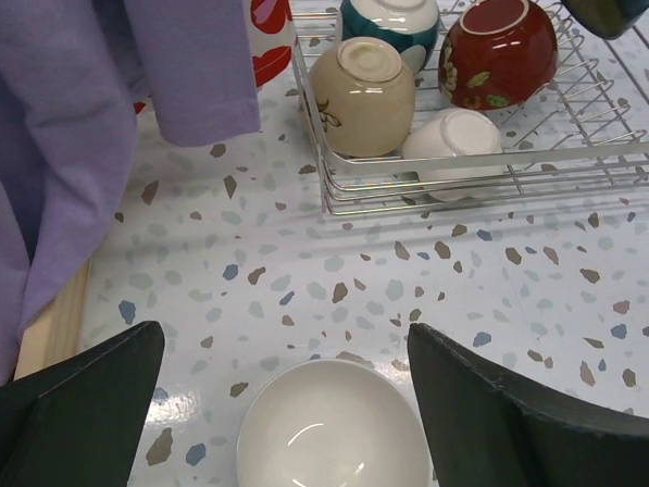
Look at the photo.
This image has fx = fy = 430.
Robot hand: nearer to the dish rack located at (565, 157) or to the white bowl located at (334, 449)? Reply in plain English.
The white bowl is nearest.
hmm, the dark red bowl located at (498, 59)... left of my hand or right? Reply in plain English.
That's right.
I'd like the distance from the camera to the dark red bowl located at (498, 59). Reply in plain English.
383 millimeters, roughly.
